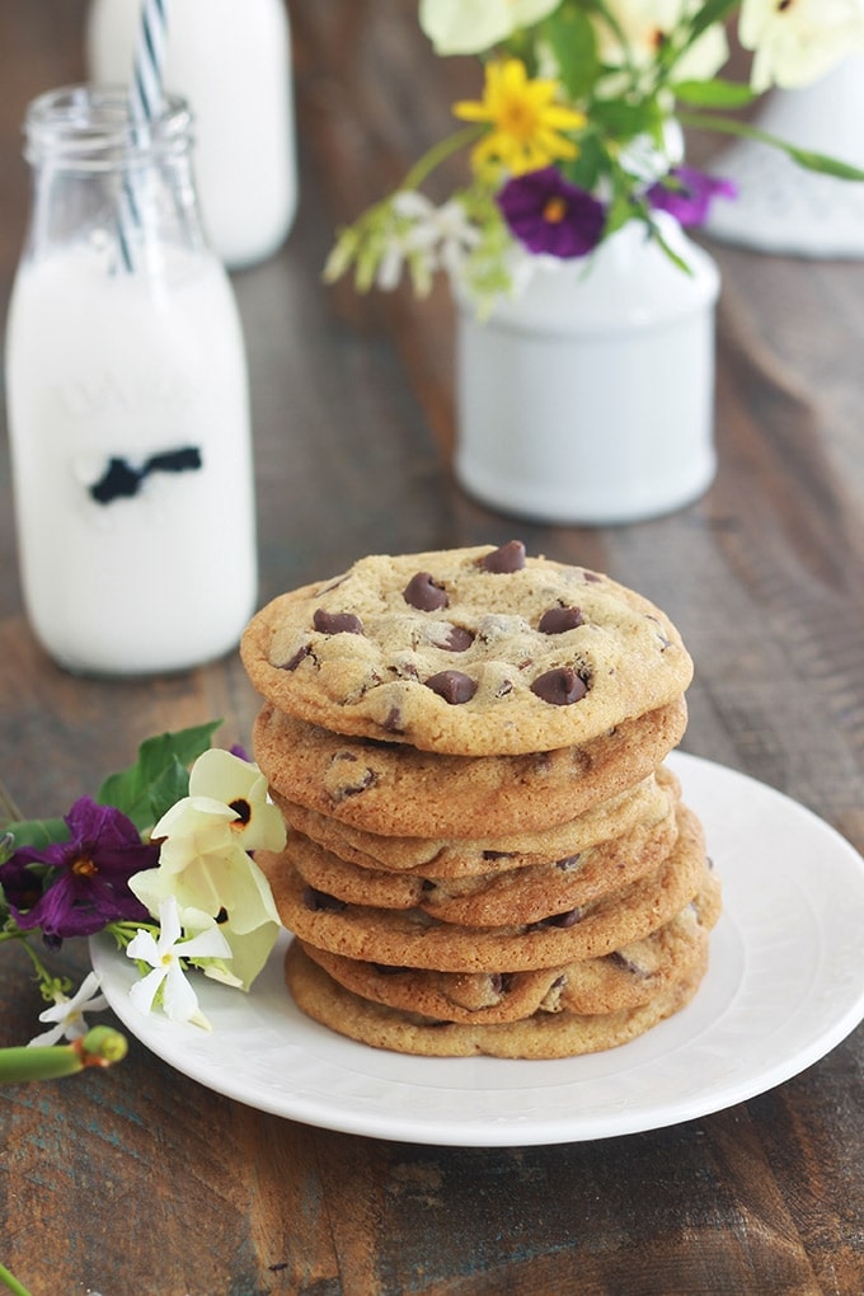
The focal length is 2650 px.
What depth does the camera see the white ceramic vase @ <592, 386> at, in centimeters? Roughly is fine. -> 83 centimeters.
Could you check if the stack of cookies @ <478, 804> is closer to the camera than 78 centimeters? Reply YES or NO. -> YES.
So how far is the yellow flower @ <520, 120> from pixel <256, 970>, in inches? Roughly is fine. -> 12 inches.
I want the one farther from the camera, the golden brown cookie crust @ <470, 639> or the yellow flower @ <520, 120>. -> The yellow flower.
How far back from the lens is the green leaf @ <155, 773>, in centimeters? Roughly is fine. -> 60 centimeters.
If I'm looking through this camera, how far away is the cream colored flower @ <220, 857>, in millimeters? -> 555 millimeters.
